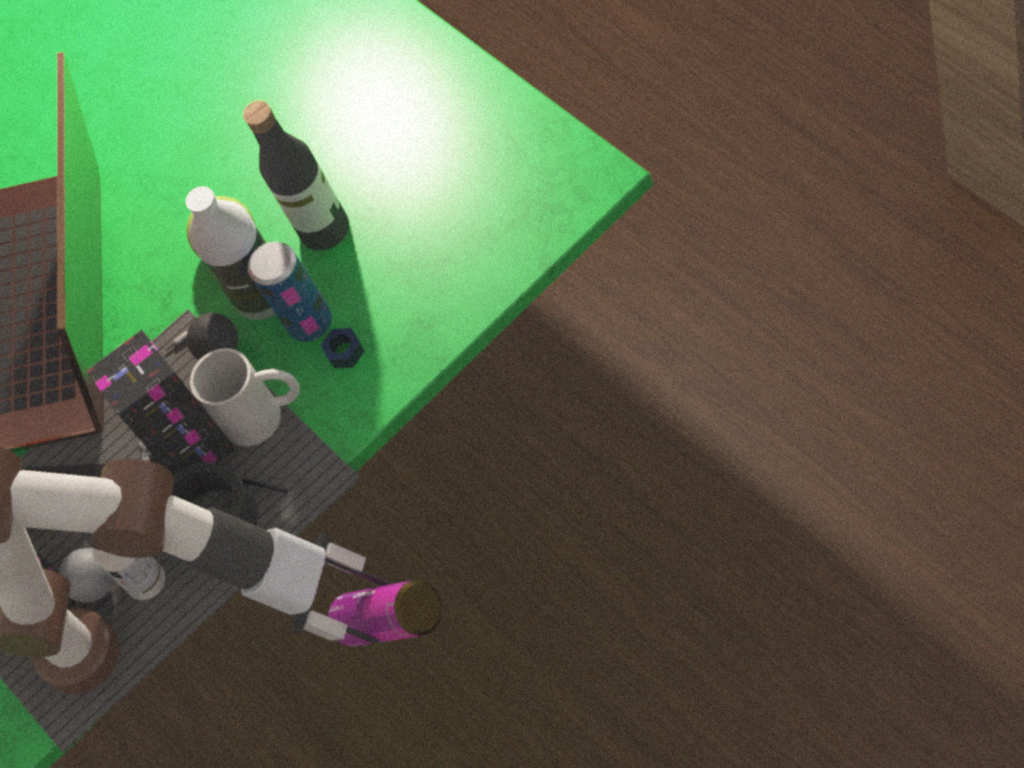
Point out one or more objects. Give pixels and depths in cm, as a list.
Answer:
- can [290, 291]: 232.8 cm
- box [158, 405]: 224.0 cm

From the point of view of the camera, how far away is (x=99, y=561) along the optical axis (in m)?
2.239

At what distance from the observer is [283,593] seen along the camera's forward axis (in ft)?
6.765

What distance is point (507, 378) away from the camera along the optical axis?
3.305 m

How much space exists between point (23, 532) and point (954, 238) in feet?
5.504

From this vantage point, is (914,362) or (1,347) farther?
(914,362)

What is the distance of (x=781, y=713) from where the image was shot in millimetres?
2965

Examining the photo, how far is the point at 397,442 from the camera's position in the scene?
3.298 metres

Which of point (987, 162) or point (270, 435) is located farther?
point (987, 162)

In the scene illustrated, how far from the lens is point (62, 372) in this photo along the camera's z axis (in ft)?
8.073

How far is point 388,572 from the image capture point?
3.201m

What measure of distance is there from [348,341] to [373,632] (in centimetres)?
40.3

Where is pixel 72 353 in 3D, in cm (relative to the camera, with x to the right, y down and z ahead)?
(-45.2, -3.1, 227.2)

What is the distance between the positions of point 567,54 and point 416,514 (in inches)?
32.45

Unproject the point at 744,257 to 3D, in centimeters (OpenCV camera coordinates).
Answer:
(34.8, -18.9, 330.7)

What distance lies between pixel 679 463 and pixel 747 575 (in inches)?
8.02

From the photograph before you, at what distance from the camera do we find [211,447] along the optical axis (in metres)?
2.344
